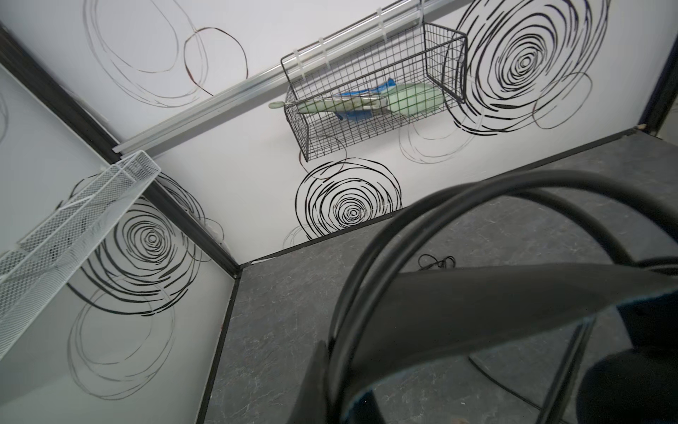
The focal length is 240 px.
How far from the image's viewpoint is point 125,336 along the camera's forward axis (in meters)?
0.46

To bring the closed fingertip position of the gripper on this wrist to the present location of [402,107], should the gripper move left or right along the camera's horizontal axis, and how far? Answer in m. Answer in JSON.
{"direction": "right", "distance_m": 0.099}

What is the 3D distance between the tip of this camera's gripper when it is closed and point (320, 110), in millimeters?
321

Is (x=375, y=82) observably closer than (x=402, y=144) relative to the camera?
Yes

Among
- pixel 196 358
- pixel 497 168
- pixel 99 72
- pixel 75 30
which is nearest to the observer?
pixel 75 30

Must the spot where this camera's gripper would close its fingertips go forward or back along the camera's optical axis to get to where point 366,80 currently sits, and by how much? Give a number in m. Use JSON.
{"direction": "forward", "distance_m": 0.370}

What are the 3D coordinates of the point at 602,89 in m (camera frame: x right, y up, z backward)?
(0.610, 0.271, -0.542)

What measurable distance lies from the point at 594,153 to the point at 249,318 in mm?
934

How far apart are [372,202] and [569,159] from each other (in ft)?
1.63

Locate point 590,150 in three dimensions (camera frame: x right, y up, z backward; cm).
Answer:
(62.4, 15.0, -57.9)

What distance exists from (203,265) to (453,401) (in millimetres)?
674

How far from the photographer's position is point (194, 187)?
637 millimetres

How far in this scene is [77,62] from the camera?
0.45 m

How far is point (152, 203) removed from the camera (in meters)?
0.60

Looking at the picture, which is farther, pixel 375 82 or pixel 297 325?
pixel 297 325

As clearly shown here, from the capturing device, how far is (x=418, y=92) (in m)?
0.35

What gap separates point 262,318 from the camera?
1.953 feet

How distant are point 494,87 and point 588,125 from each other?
0.944 feet

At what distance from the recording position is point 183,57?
0.45 metres

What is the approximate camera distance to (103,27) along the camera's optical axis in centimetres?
41.6

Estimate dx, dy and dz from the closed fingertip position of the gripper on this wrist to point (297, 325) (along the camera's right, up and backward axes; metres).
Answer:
(-0.090, -0.186, -0.453)

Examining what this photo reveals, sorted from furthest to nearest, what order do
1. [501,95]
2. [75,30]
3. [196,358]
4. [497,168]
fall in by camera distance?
[497,168] > [196,358] > [501,95] > [75,30]

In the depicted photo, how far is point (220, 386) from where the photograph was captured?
0.51 m

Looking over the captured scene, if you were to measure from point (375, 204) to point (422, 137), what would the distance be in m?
0.21

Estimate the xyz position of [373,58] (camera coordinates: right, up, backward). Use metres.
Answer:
(0.071, 0.280, -0.448)

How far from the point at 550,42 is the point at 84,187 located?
97.5 cm
